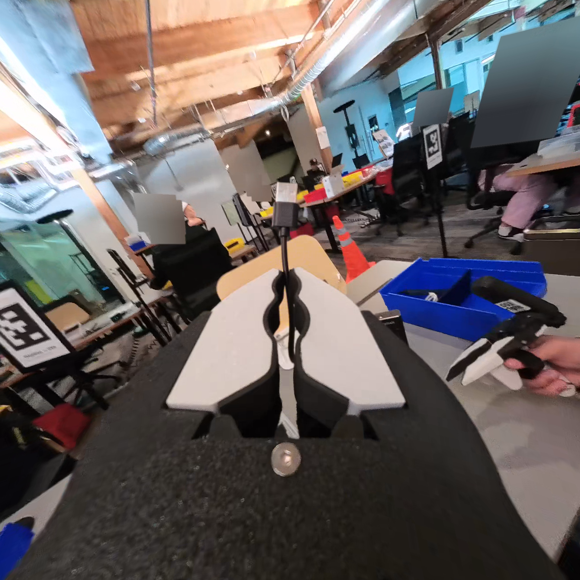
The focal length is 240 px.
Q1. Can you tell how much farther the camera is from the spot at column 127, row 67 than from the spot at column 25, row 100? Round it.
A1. 0.4 m

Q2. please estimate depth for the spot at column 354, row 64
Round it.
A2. 4.5 m

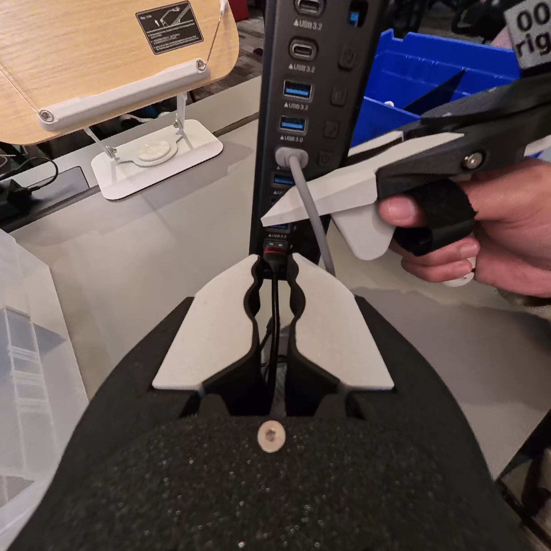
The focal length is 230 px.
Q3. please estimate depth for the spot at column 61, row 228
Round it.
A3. 0.4 m

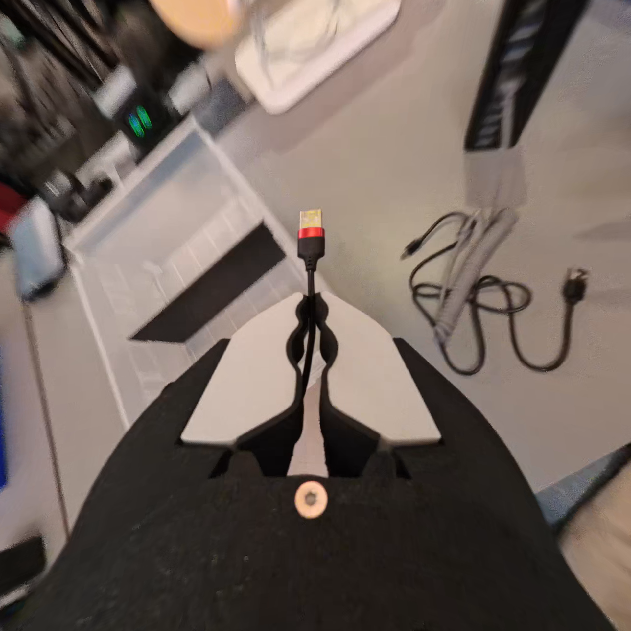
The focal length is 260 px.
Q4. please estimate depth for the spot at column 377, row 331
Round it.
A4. 0.1 m

